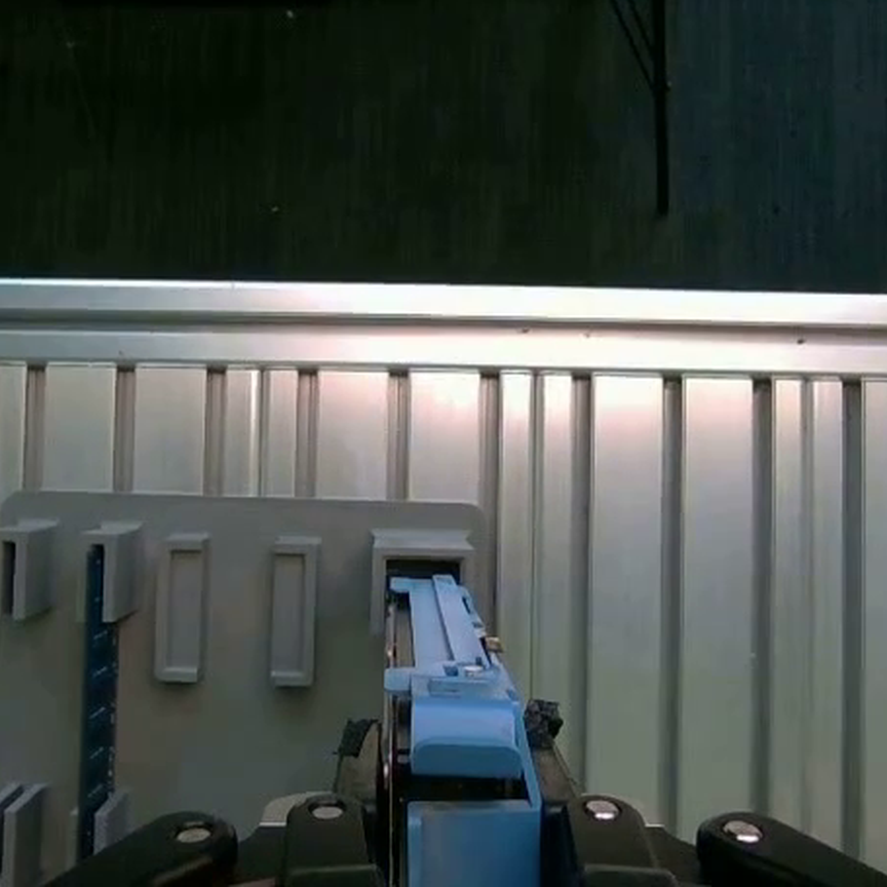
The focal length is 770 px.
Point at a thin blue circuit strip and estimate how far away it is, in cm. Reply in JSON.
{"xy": [98, 720], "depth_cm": 30.7}
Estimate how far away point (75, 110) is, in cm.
114.4
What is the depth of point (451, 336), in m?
0.336
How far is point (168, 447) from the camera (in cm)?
33.3
